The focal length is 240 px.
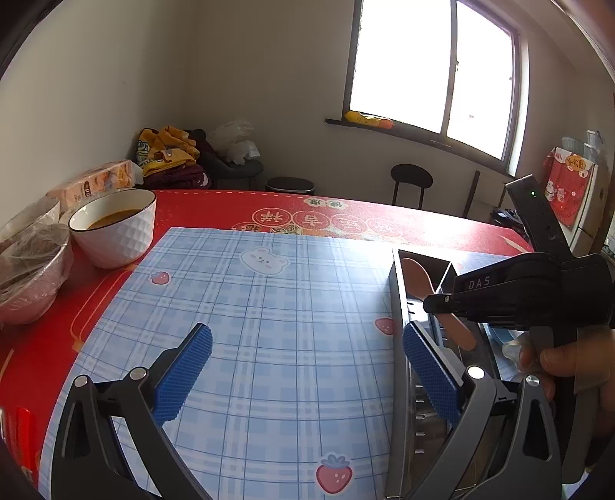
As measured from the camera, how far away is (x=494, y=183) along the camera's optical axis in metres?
1.233

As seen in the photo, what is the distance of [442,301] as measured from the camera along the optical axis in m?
0.191

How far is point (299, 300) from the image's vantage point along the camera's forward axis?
25.5 centimetres

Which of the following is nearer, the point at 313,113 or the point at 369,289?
the point at 369,289

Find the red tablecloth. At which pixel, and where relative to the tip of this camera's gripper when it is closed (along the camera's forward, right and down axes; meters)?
[215, 207], offset (0.313, -0.180, -0.131)

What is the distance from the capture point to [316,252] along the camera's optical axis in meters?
0.342

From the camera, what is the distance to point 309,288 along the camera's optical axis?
10.75 inches

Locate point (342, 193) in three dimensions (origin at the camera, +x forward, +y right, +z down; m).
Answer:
(1.269, 0.202, -0.346)

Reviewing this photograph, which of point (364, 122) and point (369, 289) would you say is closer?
point (369, 289)

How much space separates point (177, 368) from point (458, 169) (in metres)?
1.631

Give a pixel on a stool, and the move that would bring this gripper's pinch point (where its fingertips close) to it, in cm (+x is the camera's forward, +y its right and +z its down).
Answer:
(411, 180), offset (103.1, 58.0, -44.5)

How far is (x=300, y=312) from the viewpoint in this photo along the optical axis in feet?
0.784

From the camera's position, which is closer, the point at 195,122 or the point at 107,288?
the point at 107,288

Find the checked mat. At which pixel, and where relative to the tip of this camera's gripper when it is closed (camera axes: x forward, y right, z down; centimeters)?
(269, 307), offset (11.0, -3.7, 1.9)

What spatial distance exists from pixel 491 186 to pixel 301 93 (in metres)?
1.404

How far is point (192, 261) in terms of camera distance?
291mm

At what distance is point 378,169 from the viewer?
1208mm

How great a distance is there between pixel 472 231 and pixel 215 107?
1247mm

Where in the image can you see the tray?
(396, 307)

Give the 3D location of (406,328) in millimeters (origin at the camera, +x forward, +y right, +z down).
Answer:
(105, 49, 36)

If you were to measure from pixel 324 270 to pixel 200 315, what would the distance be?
0.538 feet
